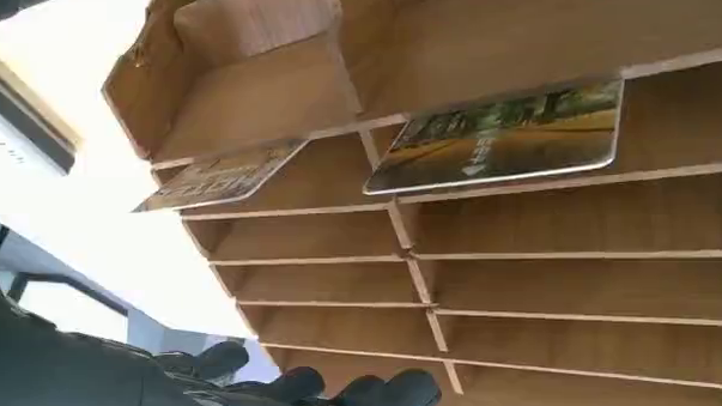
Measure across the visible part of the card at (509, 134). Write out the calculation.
Actual span ≈ 5.2 cm
Edges: (385, 152), (619, 120)
Span in the image = √((619 - 385)² + (152 - 120)²) = 236 px
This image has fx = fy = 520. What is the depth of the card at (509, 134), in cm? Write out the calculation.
Distance = focal length · actual span / span in the image = 520 · 5.2 / 236 = 11.5 cm
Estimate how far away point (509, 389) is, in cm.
20.9
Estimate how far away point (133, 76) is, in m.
0.20
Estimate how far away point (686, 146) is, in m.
0.12
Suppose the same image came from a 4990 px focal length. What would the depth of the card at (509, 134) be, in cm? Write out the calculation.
Distance = focal length · actual span / span in the image = 4990 · 5.2 / 236 = 109.9 cm
